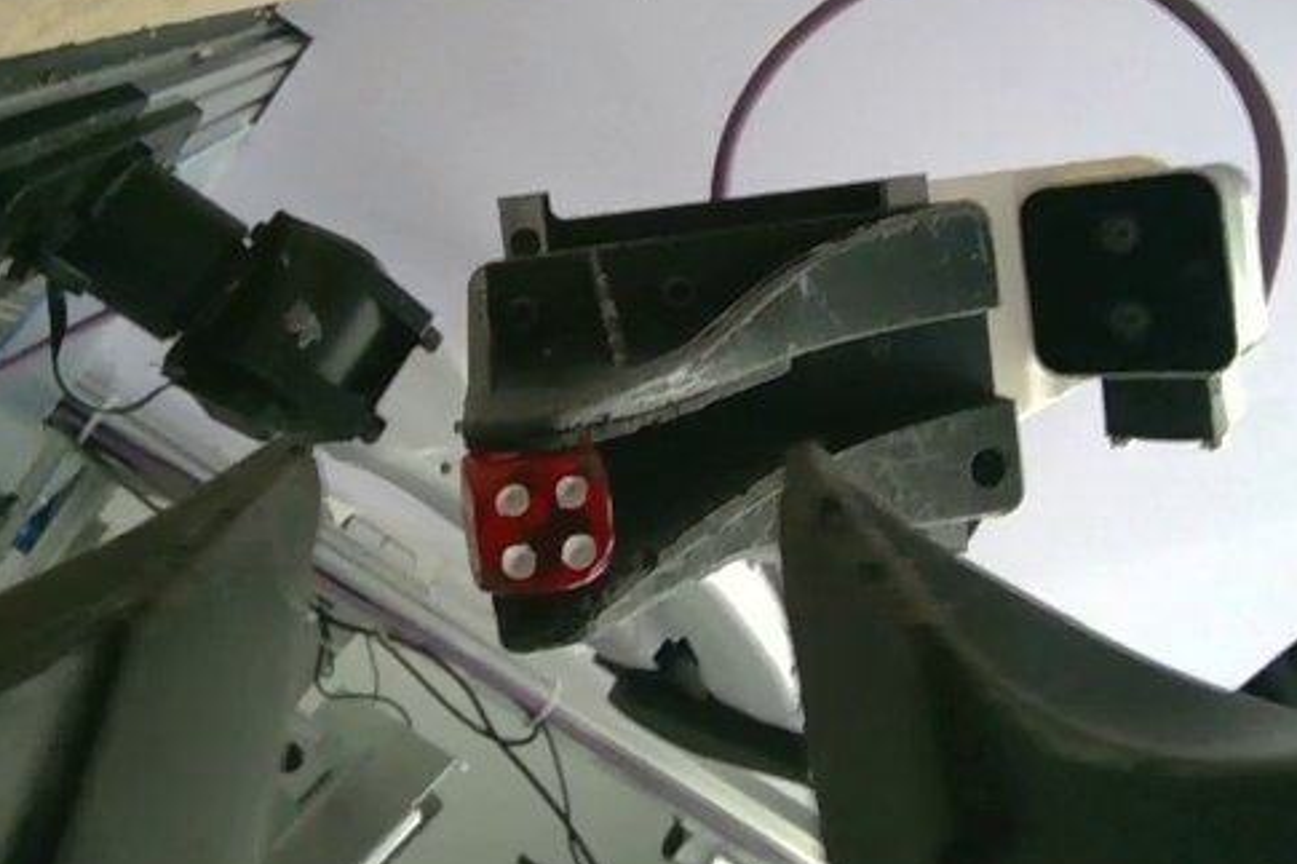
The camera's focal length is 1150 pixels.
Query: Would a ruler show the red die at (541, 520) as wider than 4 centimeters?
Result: no
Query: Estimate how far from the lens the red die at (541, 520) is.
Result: ~15.6 centimeters
